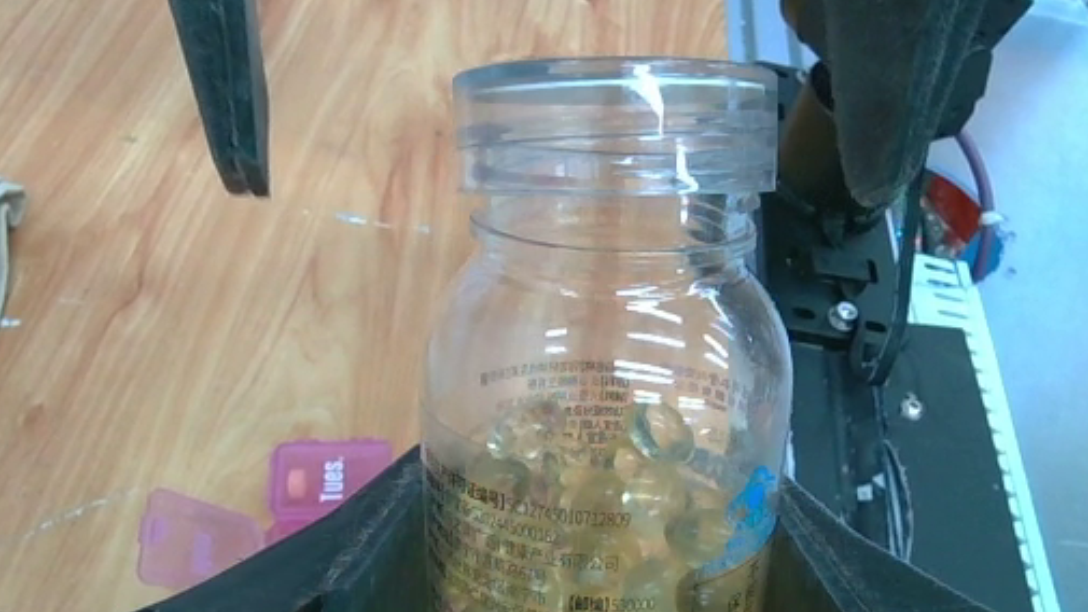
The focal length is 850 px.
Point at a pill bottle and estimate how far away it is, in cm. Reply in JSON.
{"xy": [606, 388], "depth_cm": 9.5}
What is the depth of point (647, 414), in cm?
9.6
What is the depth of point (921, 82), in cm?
11.3
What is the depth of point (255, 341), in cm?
32.5
